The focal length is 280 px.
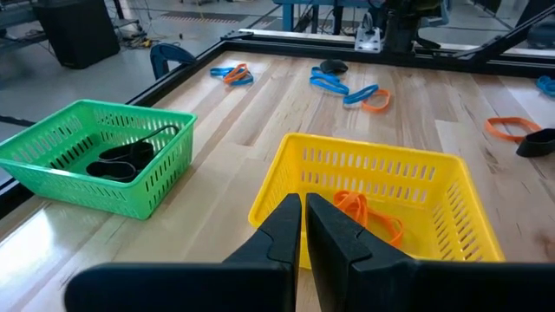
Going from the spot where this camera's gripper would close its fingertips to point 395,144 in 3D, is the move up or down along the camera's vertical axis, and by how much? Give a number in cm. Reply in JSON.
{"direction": "up", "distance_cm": 3.6}

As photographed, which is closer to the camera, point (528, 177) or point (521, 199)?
point (521, 199)

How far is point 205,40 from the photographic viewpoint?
3.606 metres

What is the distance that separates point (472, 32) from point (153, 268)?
4.342m

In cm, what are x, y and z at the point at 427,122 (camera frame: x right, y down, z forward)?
(20.4, -4.9, 38.3)

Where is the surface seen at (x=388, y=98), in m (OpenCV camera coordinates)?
(0.166, -0.092, 0.428)

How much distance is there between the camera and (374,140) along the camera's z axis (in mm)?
351

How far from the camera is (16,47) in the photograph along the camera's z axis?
3.037 m

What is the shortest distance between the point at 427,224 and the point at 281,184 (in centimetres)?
13.4

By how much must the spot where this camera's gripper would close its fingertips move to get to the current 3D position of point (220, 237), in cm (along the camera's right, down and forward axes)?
(-6.0, 4.9, 12.9)

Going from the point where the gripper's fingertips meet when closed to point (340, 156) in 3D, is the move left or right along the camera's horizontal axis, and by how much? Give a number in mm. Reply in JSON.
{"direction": "right", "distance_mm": 45}

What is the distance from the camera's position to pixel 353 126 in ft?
1.238

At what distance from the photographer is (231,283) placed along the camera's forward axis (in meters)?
0.035

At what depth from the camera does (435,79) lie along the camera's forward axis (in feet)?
1.639

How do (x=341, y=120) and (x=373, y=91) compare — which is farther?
(x=373, y=91)

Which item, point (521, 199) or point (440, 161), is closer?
point (440, 161)

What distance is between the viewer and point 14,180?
0.275 meters

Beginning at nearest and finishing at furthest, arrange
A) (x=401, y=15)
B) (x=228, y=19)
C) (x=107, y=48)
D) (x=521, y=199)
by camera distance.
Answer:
(x=521, y=199) < (x=401, y=15) < (x=107, y=48) < (x=228, y=19)

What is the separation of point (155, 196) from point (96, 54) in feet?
11.917

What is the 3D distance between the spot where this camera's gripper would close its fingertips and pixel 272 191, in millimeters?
109

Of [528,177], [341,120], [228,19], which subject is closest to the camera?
[528,177]

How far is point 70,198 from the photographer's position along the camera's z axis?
0.257 m

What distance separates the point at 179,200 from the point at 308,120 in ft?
0.669

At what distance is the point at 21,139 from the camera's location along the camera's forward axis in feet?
0.863

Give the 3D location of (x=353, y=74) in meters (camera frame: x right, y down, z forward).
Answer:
(0.137, -0.156, 0.518)

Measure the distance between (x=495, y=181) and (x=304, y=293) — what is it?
237 millimetres

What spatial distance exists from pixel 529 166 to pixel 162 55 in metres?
0.578
